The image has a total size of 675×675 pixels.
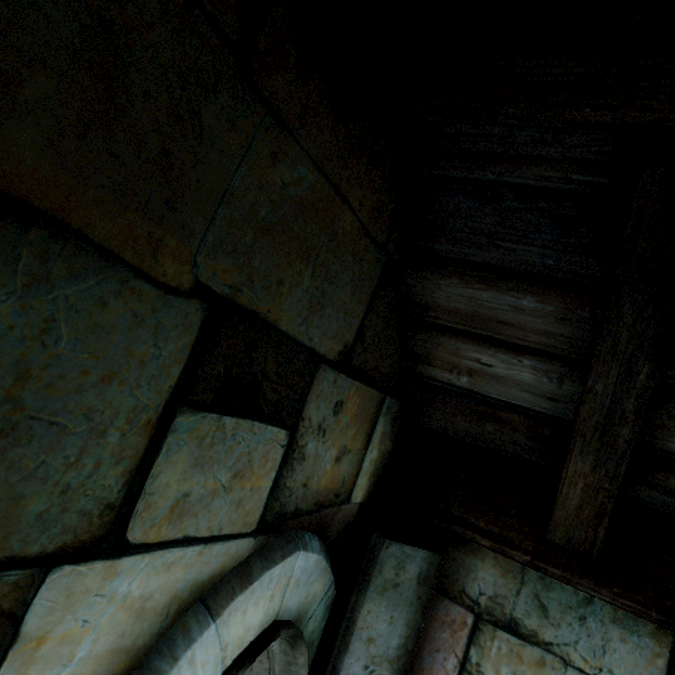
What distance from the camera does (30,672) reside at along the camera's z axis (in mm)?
913

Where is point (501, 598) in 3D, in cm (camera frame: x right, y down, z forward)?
(67, 105, 189)

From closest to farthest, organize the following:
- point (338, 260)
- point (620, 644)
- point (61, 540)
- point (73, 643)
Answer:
point (61, 540) < point (73, 643) < point (338, 260) < point (620, 644)

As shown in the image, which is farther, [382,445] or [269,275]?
[382,445]

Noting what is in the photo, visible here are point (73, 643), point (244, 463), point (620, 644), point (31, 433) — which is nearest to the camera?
point (31, 433)

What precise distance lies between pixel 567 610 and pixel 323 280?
62.2 inches

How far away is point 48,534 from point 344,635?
138 cm

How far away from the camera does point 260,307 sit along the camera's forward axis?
1171 millimetres

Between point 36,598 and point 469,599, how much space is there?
163 centimetres

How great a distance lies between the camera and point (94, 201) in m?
0.78

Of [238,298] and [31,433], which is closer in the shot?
[31,433]

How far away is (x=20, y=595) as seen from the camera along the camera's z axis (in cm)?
86

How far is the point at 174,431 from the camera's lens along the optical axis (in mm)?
1046

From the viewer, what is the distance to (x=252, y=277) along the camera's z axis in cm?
112

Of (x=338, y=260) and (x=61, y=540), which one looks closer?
(x=61, y=540)

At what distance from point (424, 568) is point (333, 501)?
1.63 feet

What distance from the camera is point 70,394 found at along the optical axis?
833mm

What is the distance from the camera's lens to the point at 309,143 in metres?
1.17

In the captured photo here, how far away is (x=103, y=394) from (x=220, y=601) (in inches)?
28.6

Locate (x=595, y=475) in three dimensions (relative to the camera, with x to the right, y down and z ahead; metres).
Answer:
(0.89, 0.47, 1.56)

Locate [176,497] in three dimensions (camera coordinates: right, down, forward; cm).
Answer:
(-35, 35, 110)

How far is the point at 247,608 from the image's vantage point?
138 centimetres

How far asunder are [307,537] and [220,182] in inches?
47.8
